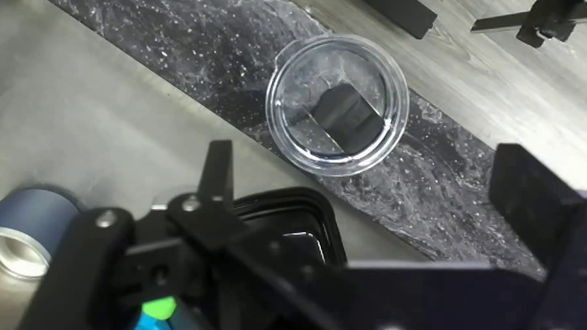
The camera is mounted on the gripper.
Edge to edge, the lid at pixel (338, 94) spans 8.7 cm.
